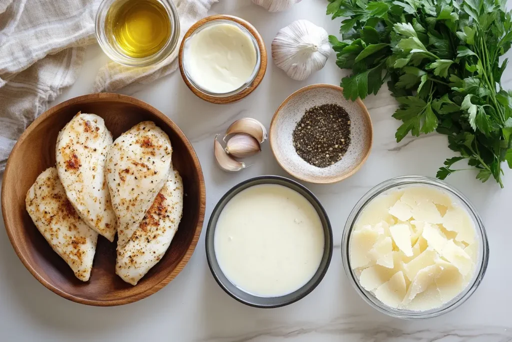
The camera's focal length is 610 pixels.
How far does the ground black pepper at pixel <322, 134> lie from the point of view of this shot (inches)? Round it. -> 24 inches
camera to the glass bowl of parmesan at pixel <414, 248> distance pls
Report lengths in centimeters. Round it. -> 56 centimeters
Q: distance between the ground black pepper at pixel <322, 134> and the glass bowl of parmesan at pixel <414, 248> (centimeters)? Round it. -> 14 centimeters
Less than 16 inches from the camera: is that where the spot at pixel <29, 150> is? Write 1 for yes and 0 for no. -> 0
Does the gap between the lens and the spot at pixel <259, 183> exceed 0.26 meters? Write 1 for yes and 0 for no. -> 1
